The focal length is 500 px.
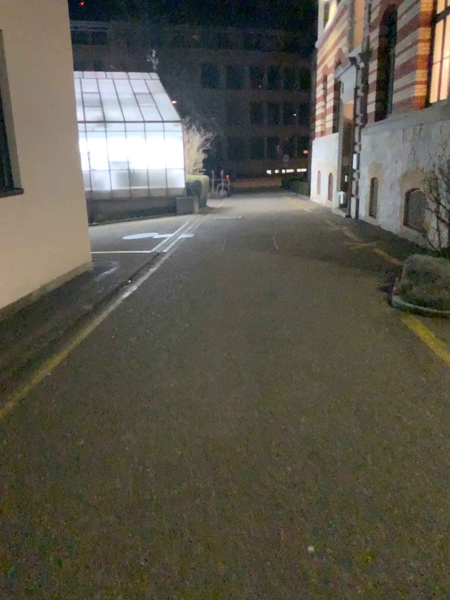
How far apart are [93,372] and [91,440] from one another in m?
1.09

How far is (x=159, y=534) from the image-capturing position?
214cm

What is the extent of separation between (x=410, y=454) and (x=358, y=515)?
0.60 meters

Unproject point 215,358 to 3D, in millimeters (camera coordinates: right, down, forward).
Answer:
(-70, 545, 4141)

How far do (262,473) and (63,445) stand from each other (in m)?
1.19

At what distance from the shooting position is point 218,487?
2438mm

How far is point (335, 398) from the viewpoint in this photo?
3.32 metres

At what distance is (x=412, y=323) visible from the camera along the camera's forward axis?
470 centimetres

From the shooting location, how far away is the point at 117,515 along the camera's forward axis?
2264mm

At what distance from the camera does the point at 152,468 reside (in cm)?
262

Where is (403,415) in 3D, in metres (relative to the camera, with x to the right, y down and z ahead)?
(1.11, 0.75, 3.06)

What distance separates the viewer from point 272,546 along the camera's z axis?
2.04m

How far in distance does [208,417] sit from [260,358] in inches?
41.6

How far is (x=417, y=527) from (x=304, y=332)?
2.62 metres

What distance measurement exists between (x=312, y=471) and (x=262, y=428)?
50 centimetres

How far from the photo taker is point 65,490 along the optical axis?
2475 mm

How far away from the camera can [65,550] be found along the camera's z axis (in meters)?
2.06

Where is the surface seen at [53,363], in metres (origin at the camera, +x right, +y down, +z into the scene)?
(-1.44, 0.59, 4.20)
